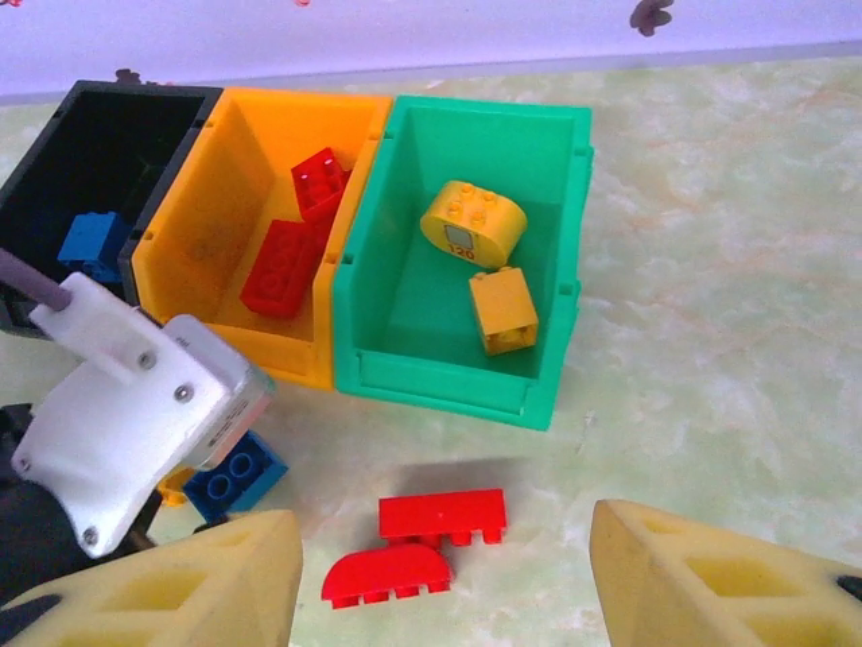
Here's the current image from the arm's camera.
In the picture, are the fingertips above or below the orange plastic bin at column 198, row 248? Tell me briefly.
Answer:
The fingertips appear below the orange plastic bin at column 198, row 248 in the picture.
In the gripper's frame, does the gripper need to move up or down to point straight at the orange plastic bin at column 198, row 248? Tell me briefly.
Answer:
It's down.
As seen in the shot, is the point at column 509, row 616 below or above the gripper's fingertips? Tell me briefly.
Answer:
The point at column 509, row 616 appears below the gripper's fingertips in the shot.
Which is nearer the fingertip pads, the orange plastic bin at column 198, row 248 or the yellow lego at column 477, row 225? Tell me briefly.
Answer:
Go with the yellow lego.
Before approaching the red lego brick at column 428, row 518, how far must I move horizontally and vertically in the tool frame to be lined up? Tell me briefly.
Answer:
Go 5 millimeters left and 125 millimeters down.
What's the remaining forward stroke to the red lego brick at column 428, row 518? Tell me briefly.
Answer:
Approx. 127 millimeters.
